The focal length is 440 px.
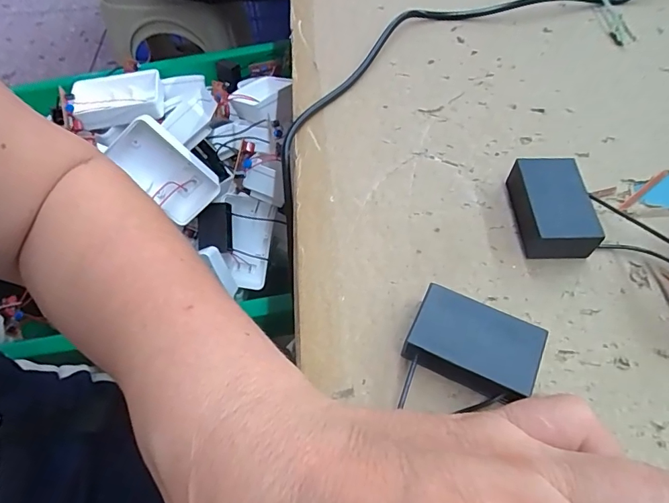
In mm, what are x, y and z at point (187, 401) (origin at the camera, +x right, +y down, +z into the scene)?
(-42, 42, 124)

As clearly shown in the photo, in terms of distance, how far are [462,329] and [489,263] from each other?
49 millimetres

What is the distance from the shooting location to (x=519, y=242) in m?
0.208

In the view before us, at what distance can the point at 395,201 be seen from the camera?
0.224 metres

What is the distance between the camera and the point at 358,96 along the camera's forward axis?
275 mm

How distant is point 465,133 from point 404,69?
7.0 cm

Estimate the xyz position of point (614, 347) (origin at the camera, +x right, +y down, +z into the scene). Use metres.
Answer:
(0.115, 0.040, 0.179)

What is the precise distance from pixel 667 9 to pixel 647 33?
0.134 feet

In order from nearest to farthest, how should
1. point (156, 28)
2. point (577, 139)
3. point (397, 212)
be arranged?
point (397, 212) → point (577, 139) → point (156, 28)

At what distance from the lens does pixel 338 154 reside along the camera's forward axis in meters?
0.246

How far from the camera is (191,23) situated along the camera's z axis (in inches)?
39.76

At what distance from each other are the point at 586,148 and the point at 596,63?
8.2 centimetres

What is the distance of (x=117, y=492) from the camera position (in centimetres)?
30.2

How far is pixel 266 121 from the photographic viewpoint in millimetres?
422

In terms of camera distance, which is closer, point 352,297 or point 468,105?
point 352,297

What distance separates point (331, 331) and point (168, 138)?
274 millimetres

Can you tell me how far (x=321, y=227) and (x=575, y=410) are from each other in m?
0.136

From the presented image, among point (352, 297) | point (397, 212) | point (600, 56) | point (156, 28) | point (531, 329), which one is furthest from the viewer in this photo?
point (156, 28)

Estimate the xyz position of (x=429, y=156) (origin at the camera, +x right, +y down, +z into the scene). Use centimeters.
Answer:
(5.3, -5.3, 24.3)

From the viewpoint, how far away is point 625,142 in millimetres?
244

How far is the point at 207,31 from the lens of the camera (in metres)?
1.034

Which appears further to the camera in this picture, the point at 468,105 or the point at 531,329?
the point at 468,105
